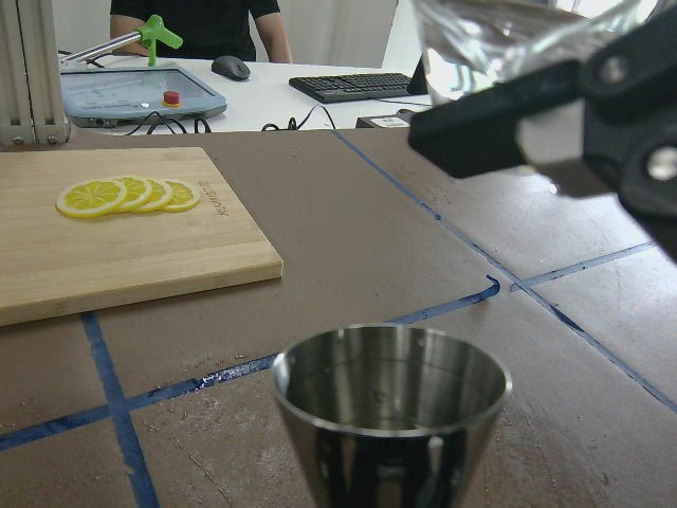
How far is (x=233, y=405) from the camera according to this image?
1.058ft

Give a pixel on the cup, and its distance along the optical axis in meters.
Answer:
(391, 407), 0.136 meters

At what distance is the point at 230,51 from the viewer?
1.565 metres

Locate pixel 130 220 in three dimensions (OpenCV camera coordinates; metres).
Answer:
(-0.185, -0.032, 0.436)

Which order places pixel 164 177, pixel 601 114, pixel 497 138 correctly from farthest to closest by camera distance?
pixel 164 177
pixel 497 138
pixel 601 114

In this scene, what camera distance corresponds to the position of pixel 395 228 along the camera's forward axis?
0.559 metres

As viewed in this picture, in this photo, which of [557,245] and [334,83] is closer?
[557,245]

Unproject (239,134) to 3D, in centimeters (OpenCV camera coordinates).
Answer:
(-13.8, -16.8, 68.0)

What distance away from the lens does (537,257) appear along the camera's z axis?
22.46 inches

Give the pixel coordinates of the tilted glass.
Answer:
(496,36)

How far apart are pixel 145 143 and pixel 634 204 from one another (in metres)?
0.587

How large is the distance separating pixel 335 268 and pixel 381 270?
0.152ft

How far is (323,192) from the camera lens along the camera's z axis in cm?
59.5

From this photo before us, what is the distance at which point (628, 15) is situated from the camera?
13.8 centimetres

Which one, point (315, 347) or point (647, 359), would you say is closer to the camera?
point (315, 347)

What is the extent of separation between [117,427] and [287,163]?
1.362ft

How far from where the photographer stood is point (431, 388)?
0.134 meters

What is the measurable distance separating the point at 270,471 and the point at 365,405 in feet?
0.602

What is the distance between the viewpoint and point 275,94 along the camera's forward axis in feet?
3.842
